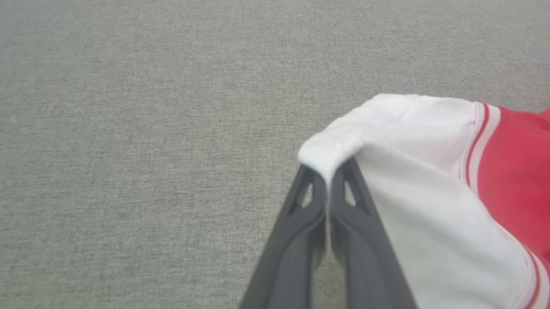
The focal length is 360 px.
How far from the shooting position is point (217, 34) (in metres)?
0.308

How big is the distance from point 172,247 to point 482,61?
0.903ft

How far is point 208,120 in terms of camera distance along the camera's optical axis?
0.793 feet

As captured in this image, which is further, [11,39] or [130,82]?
[11,39]

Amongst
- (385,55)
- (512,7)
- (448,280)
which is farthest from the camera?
(512,7)

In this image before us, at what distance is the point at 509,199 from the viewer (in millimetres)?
187

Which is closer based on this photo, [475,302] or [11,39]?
[475,302]

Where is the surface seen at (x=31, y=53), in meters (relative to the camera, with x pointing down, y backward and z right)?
(-0.078, -0.297, -0.184)

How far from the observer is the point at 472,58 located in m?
0.280

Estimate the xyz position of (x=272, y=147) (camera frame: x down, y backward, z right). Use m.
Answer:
(-0.004, -0.225, -0.001)

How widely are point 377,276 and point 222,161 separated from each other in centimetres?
16.5

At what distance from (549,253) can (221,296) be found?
0.568 ft

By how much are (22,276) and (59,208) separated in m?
0.036

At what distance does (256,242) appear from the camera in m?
0.191

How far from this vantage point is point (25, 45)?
30.6 cm

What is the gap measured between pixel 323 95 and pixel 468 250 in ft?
0.544

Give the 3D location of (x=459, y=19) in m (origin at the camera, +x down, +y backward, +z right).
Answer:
(-0.137, -0.324, 0.184)

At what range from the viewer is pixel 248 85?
0.262m

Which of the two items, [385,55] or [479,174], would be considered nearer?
[479,174]

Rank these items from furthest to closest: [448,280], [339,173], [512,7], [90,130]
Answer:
[512,7] > [90,130] > [448,280] > [339,173]

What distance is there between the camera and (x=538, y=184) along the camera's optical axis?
18.9 cm

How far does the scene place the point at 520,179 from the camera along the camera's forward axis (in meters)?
0.190

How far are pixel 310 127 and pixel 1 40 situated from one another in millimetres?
264
